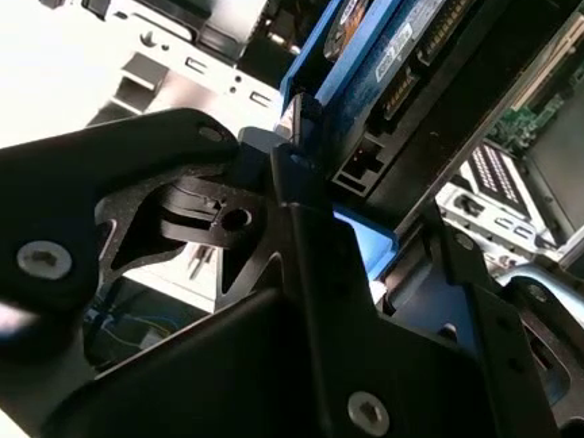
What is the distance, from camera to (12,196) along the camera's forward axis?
0.247ft

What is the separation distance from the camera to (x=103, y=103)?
0.49 meters

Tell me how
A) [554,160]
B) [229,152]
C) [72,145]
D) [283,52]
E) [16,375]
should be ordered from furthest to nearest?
[554,160] → [283,52] → [229,152] → [72,145] → [16,375]

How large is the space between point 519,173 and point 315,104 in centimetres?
32.9

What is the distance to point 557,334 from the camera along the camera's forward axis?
0.11m

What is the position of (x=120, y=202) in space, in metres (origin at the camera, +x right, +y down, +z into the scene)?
(-0.028, -0.003, 0.089)

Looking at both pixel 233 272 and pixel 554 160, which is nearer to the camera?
pixel 233 272

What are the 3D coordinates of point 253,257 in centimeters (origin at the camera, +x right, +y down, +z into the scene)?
(-0.7, 0.7, 10.4)

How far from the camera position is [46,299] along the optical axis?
0.07m

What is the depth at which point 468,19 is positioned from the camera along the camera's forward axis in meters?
0.11

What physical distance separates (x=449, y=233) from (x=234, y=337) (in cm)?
7.1

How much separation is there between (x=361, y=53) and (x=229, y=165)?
51 millimetres

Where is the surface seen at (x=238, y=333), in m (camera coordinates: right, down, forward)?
(-0.008, 0.016, 0.078)

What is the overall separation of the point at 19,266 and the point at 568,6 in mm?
107

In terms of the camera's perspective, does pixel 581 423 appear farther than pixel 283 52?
No

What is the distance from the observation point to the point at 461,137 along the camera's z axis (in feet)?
0.39

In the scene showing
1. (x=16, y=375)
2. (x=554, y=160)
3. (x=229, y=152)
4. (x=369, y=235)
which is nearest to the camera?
(x=16, y=375)

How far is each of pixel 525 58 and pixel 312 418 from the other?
3.36 inches

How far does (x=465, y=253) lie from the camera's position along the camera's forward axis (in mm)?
123

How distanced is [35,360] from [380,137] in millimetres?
84

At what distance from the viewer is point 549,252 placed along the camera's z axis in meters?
0.34

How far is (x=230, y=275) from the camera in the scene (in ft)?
0.37

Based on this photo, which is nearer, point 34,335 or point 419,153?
point 34,335
